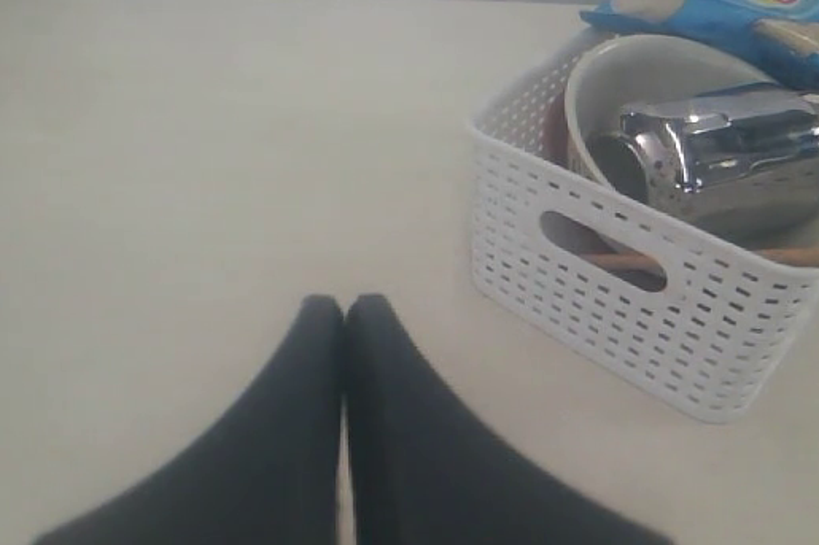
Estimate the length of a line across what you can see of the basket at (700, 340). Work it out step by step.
Actual size: about 15.6 cm
Edges: (487, 103), (758, 391)
Size in pixels = sqrt((758 - 487)^2 + (391 - 103)^2) = 395 px
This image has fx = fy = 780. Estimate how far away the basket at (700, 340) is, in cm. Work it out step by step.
Depth = focal length * actual size / size in pixels = 780 * 15.6 / 395 = 30.8 cm
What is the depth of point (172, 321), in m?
0.38
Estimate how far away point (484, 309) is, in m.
0.39
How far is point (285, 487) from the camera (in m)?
0.07
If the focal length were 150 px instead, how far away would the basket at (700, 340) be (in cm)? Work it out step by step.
Depth = focal length * actual size / size in pixels = 150 * 15.6 / 395 = 5.9 cm
